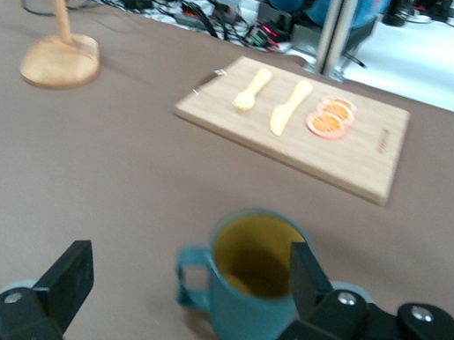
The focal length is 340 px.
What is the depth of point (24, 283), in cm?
31.3
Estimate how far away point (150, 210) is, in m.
0.41
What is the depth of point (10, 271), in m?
0.33
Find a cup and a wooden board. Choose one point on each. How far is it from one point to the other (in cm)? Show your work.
Cup: at (248, 302), depth ~ 23.1 cm
Wooden board: at (357, 163), depth ~ 47.4 cm
Offset in the image plane ~ 19.2 cm
Depth offset = 47.4 - 23.1 = 24.3 cm
Straight-line distance = sqrt(offset in the image plane**2 + depth offset**2) = sqrt(19.2**2 + 24.3**2) = 31.0 cm
